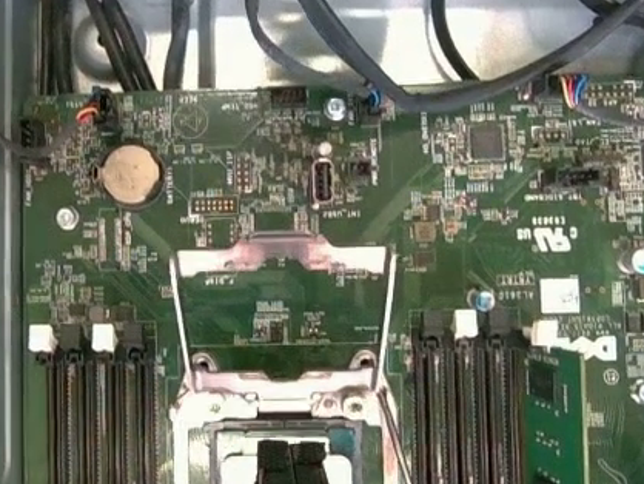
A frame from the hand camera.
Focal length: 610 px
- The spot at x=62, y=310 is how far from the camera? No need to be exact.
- approx. 204 millimeters
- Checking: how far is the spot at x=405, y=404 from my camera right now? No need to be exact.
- approx. 210 millimeters
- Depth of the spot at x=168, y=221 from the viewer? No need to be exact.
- approx. 207 millimeters
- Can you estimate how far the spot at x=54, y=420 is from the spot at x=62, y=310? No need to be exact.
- approx. 37 millimeters
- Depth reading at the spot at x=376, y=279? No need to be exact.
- approx. 210 millimeters
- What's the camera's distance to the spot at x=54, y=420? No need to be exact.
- approx. 198 millimeters
